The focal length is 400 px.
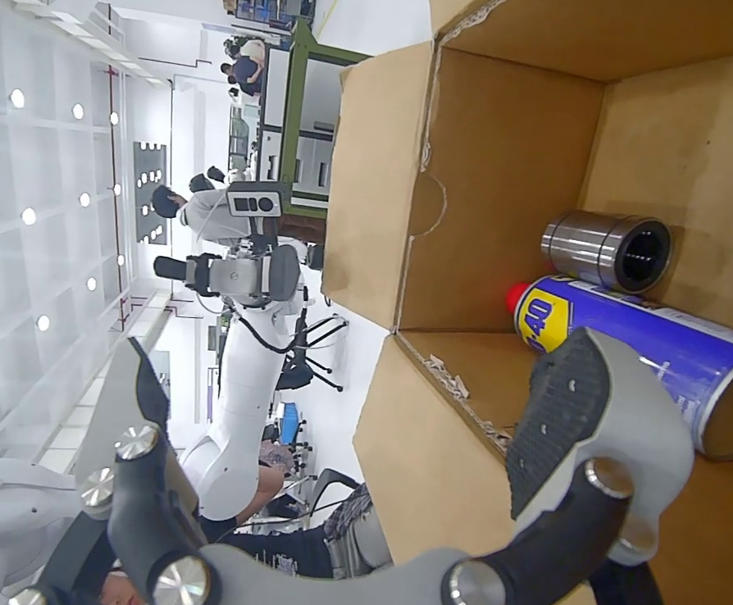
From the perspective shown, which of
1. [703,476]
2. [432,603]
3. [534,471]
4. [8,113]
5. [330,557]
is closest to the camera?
[432,603]

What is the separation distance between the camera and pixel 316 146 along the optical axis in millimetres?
1928

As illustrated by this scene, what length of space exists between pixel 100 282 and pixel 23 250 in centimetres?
149.8

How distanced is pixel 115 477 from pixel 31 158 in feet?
21.635

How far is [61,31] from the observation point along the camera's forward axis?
16.637ft

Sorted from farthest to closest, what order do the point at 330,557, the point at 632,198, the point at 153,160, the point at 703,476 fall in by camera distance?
the point at 153,160 > the point at 330,557 > the point at 632,198 > the point at 703,476

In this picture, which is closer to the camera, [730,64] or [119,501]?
[119,501]

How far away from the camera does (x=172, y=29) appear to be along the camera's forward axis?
5.955 m

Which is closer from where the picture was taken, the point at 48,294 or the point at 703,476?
the point at 703,476

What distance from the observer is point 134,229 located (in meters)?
6.387

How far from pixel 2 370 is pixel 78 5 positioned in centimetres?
482.0

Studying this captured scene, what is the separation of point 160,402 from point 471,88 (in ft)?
0.856

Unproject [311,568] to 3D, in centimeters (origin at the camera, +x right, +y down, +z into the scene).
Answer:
(-14.3, 67.2, 93.1)

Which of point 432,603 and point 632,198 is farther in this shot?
point 632,198

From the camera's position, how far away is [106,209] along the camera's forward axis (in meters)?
6.247

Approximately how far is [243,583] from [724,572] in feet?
0.531

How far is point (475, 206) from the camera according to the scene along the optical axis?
283 mm

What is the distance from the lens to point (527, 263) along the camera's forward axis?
0.994 ft

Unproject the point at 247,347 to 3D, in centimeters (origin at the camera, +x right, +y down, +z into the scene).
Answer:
(-17.5, 6.6, 55.3)

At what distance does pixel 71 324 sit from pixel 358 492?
636.9 centimetres

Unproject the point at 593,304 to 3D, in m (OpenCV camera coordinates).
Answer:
(0.135, 0.002, 0.238)

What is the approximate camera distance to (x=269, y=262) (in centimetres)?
40.7

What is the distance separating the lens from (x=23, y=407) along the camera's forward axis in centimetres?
464.8
